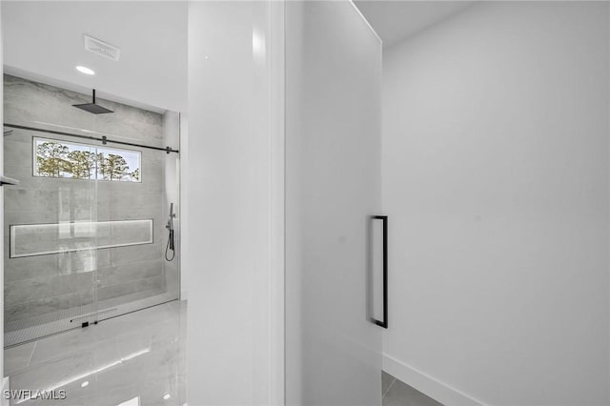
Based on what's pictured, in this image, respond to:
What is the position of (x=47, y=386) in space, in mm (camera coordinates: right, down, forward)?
(-1824, 1298, 1791)

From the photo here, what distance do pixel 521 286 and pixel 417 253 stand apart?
33cm

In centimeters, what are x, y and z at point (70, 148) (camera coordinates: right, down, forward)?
(-252, -59, 271)

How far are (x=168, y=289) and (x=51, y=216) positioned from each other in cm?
152

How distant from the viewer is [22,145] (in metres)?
2.46

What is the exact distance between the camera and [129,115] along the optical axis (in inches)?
129

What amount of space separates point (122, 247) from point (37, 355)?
47.8 inches

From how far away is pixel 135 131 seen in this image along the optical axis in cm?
335

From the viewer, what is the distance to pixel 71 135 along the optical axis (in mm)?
2721

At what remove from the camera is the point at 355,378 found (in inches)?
35.5

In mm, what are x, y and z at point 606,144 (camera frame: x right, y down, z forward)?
(697, -135, 585)

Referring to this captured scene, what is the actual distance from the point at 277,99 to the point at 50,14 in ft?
6.56

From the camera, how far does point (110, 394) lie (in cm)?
173

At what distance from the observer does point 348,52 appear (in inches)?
34.8

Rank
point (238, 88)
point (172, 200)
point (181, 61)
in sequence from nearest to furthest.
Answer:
point (238, 88) → point (181, 61) → point (172, 200)

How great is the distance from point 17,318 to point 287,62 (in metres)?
3.59

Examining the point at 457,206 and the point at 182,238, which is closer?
the point at 457,206

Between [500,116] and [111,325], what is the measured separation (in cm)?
368

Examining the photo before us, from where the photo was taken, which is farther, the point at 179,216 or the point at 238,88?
the point at 179,216

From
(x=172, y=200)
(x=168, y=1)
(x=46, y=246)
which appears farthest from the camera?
(x=172, y=200)

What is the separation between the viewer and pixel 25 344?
7.61ft

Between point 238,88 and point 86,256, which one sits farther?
point 86,256

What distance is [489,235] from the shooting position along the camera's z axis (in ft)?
3.03
